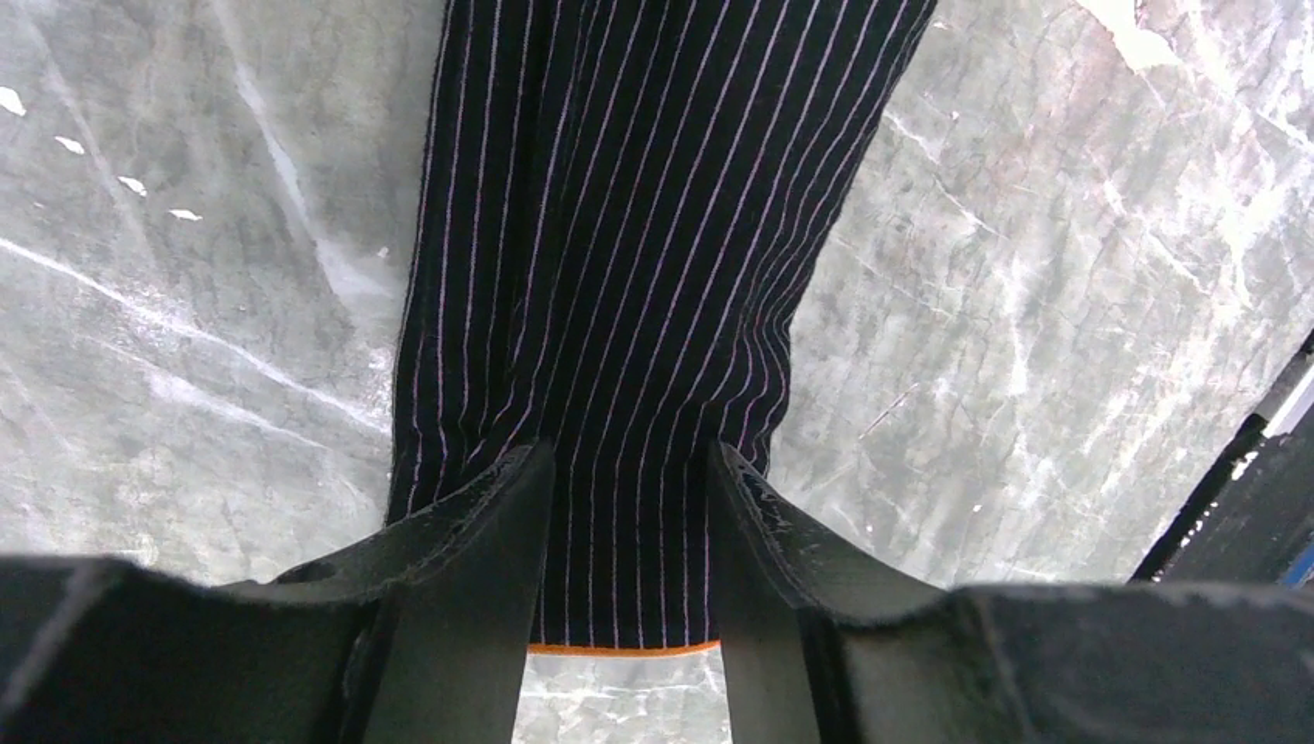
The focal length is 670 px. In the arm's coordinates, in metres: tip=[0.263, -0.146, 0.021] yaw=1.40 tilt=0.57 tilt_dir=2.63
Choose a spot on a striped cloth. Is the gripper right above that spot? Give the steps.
Striped cloth: at (654, 124)
Spot straight below the gripper: (627, 454)
Offset right in the picture ≈ 0.005 m
Offset up in the picture ≈ 0.069 m
Picture right, in the arm's axes = (cos(yaw), sin(yaw)) = (cos(1.40), sin(1.40)) = (0.170, 0.985)
Picture up, in the arm's axes = (-sin(yaw), cos(yaw)) = (-0.985, 0.170)
Move = offset right × picture right + offset up × picture up = 0.005 × (0.170, 0.985) + 0.069 × (-0.985, 0.170) = (-0.067, 0.017) m
New position = tip + move = (0.263, -0.146) + (-0.067, 0.017) = (0.196, -0.129) m
Length of the move = √((-0.067)² + 0.017²) = 0.069 m
Lined up (within 0.02 m)? 0.069 ≥ 0.02, so no
